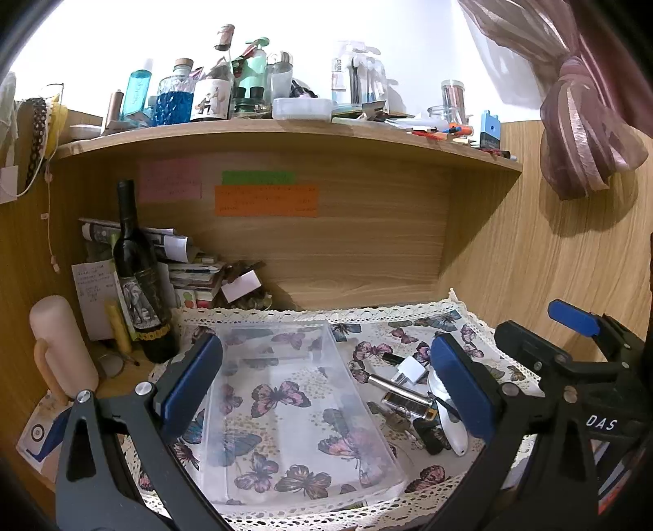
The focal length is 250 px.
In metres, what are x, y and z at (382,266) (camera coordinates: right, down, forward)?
(0.128, 0.005, 0.560)

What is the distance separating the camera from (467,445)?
0.21 meters

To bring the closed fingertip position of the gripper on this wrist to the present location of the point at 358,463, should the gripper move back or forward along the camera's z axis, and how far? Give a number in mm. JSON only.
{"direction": "forward", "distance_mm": 77}

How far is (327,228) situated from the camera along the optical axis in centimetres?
50.7

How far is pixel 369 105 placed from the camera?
23.1cm

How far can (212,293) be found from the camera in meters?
0.40

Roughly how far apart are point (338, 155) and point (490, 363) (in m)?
0.48

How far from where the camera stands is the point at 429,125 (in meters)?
0.29

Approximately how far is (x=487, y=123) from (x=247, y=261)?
1.771ft

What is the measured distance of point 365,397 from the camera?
0.31 meters

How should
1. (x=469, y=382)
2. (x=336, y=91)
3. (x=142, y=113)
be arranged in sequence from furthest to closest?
(x=336, y=91) > (x=142, y=113) > (x=469, y=382)

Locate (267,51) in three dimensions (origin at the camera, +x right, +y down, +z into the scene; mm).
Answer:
(-99, -355, 299)

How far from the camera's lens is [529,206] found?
30.6 centimetres

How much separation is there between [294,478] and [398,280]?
18.86 inches

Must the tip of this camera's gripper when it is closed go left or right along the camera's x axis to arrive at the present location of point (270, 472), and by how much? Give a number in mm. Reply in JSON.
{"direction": "left", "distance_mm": 57}

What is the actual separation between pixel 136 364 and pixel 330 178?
496 mm

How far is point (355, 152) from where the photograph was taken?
0.41m

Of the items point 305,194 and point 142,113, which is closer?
point 142,113

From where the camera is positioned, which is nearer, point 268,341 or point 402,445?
point 402,445

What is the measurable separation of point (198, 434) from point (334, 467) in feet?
0.53

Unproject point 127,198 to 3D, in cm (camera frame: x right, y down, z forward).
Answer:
(-27.5, -9.0, 25.7)

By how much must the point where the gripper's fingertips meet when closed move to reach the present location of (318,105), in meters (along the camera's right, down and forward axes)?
(-0.007, -0.197, 0.089)

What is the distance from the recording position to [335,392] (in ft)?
1.04

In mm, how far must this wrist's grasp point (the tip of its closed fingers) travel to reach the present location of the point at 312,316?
345

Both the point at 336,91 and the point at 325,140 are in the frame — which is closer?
the point at 325,140

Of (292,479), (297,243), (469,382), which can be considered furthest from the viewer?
(297,243)

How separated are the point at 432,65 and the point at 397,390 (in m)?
0.69
